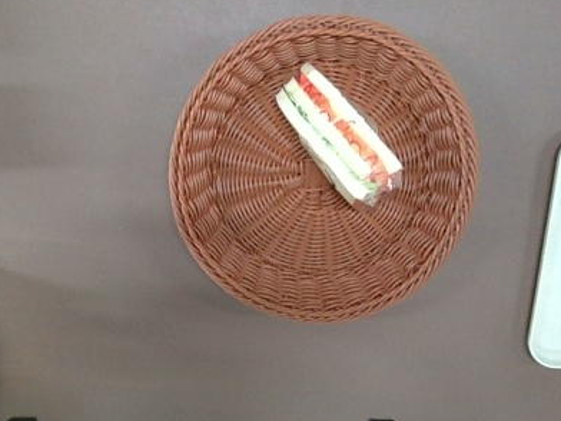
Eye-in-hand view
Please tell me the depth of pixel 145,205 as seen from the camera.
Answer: Depth: 59.7 cm.
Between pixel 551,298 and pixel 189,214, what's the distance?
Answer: It's about 40.5 cm.
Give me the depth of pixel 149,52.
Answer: The camera is 56.7 cm from pixel 149,52.
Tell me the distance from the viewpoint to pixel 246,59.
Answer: Pixel 246,59 sits about 52.2 cm away.
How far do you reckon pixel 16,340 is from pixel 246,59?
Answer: The distance is about 41.6 cm.
